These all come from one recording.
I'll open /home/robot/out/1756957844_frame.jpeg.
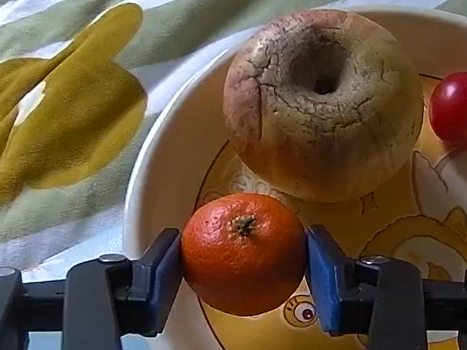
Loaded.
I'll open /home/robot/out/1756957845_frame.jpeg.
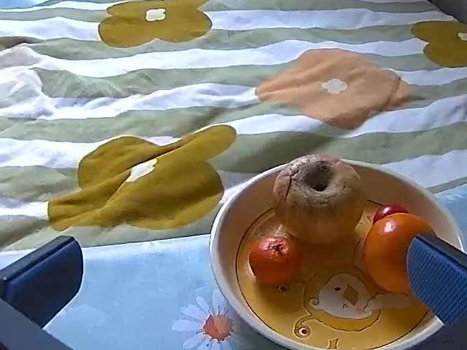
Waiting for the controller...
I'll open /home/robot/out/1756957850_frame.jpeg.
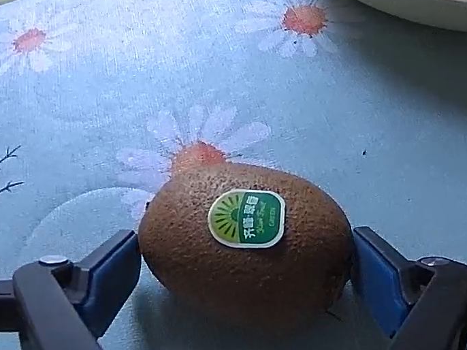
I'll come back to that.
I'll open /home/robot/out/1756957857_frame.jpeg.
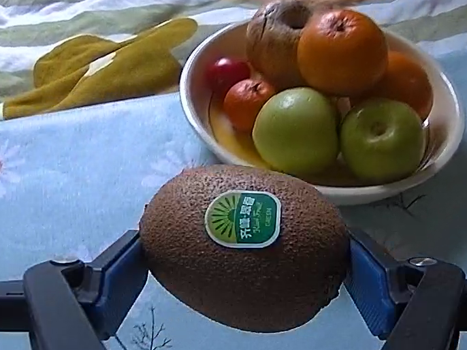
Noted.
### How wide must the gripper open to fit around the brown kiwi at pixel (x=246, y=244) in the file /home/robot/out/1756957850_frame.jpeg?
around 5.8 cm

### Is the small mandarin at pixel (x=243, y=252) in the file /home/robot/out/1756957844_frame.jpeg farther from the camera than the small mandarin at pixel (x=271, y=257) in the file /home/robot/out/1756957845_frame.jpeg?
no

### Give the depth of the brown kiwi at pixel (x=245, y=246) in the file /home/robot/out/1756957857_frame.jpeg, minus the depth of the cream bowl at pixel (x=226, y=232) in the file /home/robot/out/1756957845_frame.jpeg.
-26.6 cm

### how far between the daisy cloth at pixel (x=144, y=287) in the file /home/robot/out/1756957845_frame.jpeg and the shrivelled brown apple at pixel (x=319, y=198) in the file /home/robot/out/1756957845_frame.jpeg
around 15.1 cm

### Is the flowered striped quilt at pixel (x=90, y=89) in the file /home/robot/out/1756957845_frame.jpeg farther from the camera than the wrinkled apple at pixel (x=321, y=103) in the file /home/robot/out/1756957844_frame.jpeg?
yes

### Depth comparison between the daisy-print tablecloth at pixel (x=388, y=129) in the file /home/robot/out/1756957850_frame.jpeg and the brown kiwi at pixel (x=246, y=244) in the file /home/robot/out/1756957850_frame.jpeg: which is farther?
the daisy-print tablecloth

